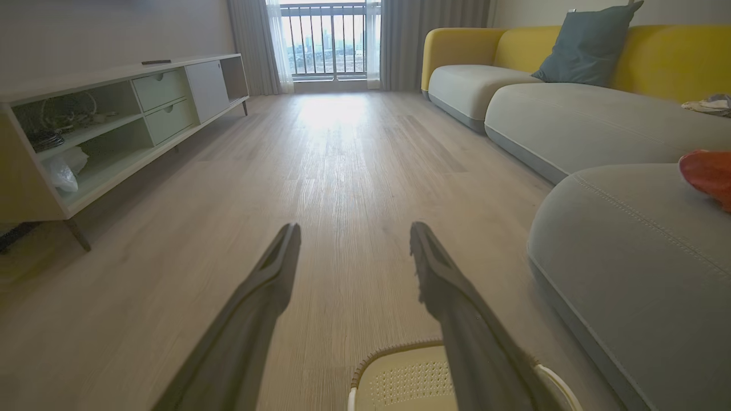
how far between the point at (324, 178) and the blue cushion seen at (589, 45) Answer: 1.55 metres
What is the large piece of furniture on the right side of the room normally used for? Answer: It is normally used for sitting or lounging on.
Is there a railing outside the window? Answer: Yes, there is.
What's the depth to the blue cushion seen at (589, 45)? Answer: 1.41 metres
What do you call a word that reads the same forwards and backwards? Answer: A palindrome
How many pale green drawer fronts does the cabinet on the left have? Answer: The cabinet has two pale green drawer fronts.
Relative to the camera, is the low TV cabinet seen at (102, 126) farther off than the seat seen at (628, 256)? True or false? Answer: true
